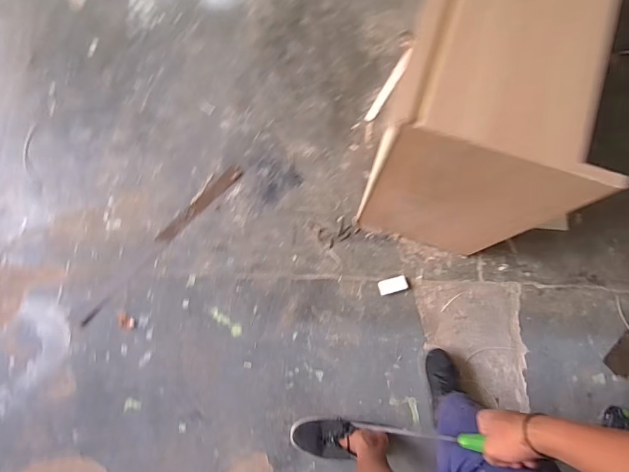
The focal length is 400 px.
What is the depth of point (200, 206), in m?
1.329
